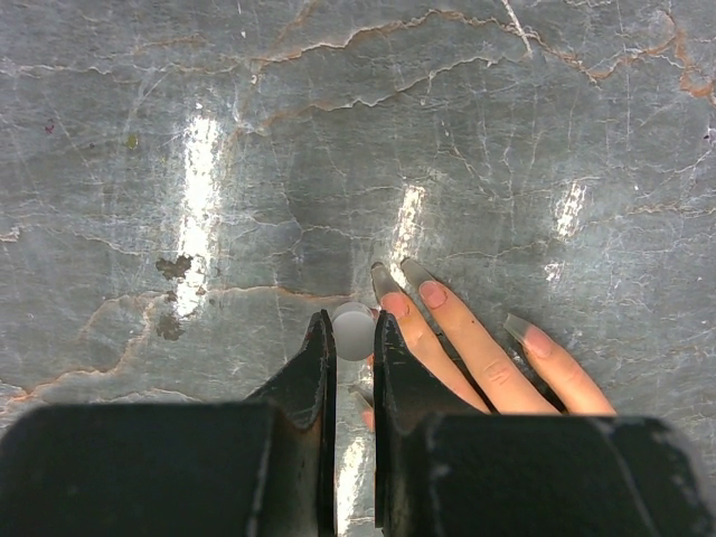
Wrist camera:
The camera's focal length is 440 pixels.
1. Now find how far the small round white cap at column 352, row 333 is from the spot at column 92, row 71. (in cm) Don't use digits.
twelve centimetres
2. Which one is more distant from the lens: the spot at column 242, row 265 or the small round white cap at column 352, row 333?
the spot at column 242, row 265
3. Which is at less depth: the spot at column 105, row 339 or the spot at column 92, row 71?
the spot at column 92, row 71
4. Determine whether the spot at column 30, row 154 is positioned at a distance of less than 20 centimetres from the camera. Answer yes or no.
yes
5. Depth to the spot at column 593, row 123, please. (in cm) Don't use digits.
eighteen centimetres
6. I'd like the distance from the camera to the spot at column 244, row 180. (in cm) Don't use digits.
sixteen centimetres
